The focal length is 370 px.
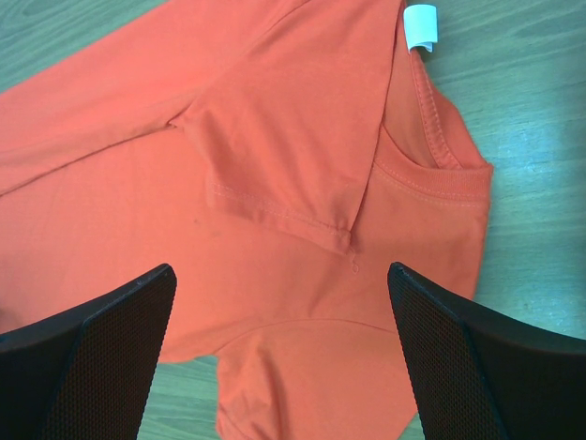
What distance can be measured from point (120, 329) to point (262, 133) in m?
0.216

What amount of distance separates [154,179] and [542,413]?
34.2cm

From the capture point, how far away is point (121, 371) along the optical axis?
0.103m

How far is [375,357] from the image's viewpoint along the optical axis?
26.9 centimetres

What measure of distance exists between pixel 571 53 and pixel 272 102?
0.629 ft

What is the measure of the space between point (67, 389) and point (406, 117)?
23.4 centimetres

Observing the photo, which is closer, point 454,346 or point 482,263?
point 454,346

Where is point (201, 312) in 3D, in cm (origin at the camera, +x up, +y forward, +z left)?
(-8.5, 33.7, 8.4)

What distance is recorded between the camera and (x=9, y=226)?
0.457 m

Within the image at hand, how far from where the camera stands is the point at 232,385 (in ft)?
1.079

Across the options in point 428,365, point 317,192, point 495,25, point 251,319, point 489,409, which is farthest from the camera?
point 251,319

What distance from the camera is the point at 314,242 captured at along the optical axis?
0.927ft

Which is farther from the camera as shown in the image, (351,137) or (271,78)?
(271,78)

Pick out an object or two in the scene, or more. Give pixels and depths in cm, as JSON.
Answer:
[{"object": "collar", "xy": [432, 169], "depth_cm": 24.2}]

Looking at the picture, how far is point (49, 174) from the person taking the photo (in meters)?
0.415

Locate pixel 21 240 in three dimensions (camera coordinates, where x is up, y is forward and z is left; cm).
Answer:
(-2.5, 44.8, 33.5)

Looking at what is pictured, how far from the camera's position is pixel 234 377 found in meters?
0.327

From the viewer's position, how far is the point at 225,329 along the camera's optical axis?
326 millimetres
